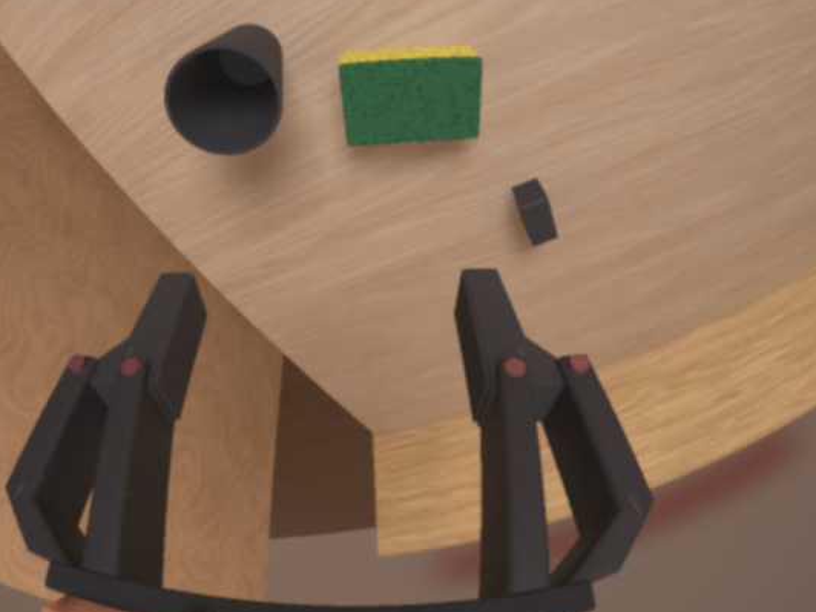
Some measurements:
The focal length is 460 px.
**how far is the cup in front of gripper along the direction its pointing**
about 23.7 cm

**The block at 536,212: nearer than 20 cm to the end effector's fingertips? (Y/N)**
N

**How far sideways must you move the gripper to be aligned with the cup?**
left: 8.8 cm

